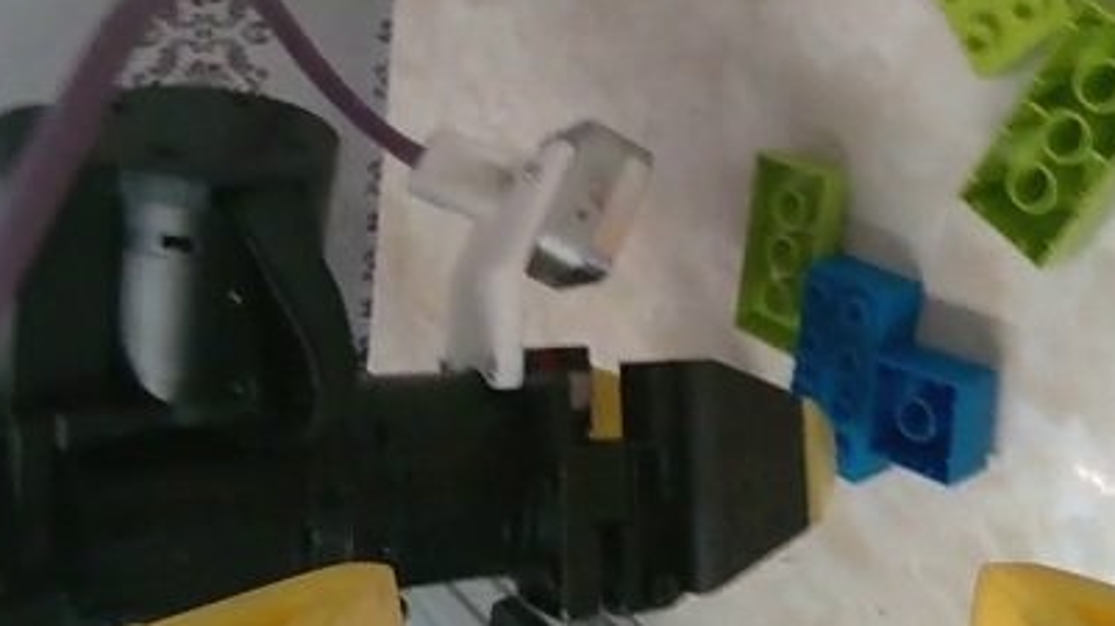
To push the blue brick at (x=935, y=399) off the nearer of the photo's left and right edges, which side of it do I poke, left or right? -> Left
Suppose a robot drags the blue brick at (x=935, y=399) a little to the left. Relative to the image, is that toward the centre or away from the centre? -> Toward the centre
